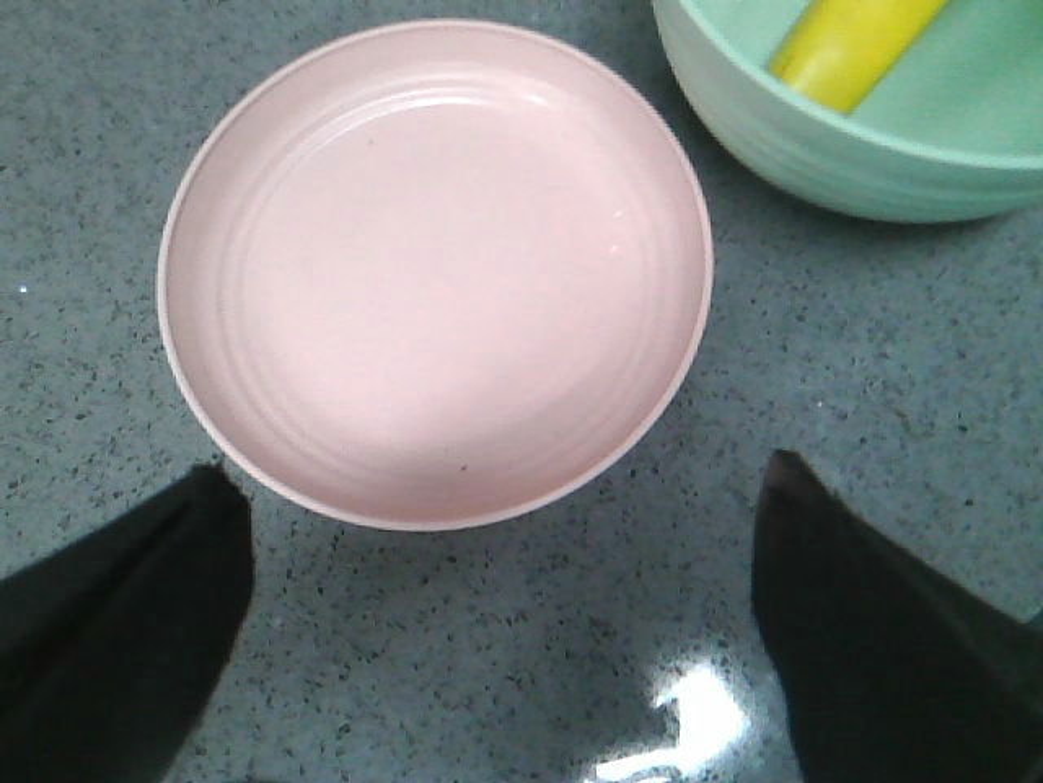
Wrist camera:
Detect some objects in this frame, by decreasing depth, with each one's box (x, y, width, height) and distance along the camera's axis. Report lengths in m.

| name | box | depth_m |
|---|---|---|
| mint green bowl | [654, 0, 389, 222] | 0.311 |
| pink plate | [158, 21, 554, 509] | 0.308 |
| yellow object | [769, 0, 179, 113] | 0.286 |

